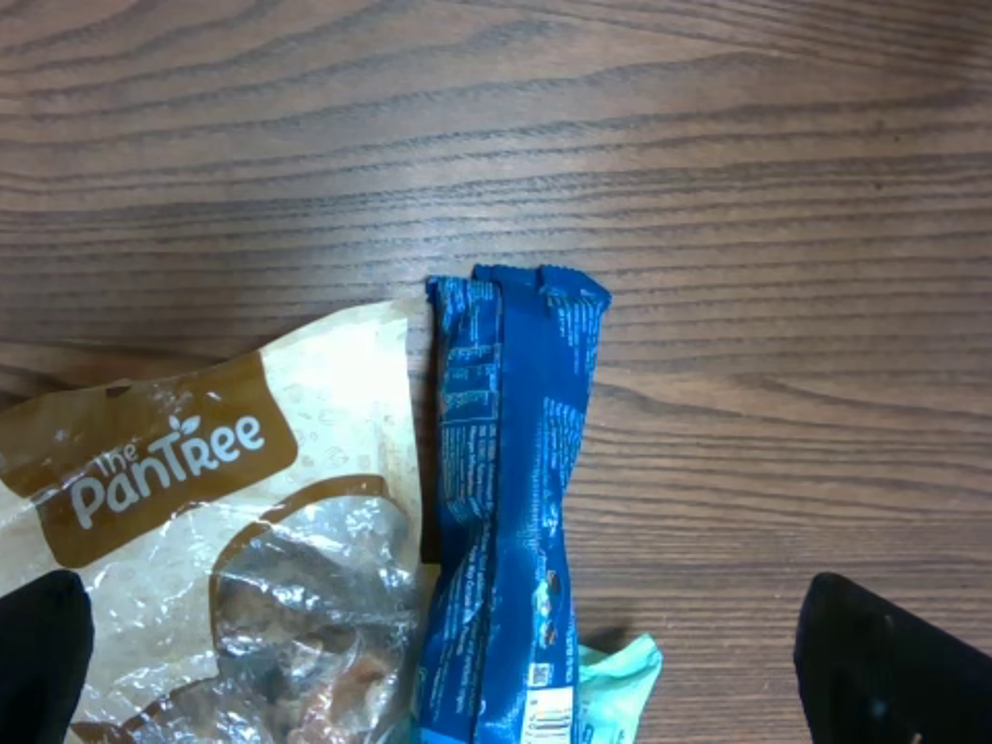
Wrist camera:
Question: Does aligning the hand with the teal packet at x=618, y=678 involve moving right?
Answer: yes

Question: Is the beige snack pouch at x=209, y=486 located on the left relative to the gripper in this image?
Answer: yes

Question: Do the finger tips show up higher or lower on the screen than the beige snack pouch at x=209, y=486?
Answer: lower

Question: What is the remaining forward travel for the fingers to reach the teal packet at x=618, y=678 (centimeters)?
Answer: 9.3

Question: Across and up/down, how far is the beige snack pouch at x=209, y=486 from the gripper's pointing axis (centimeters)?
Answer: left 6.2, down 3.7

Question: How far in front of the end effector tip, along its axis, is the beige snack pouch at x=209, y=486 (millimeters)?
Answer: 82

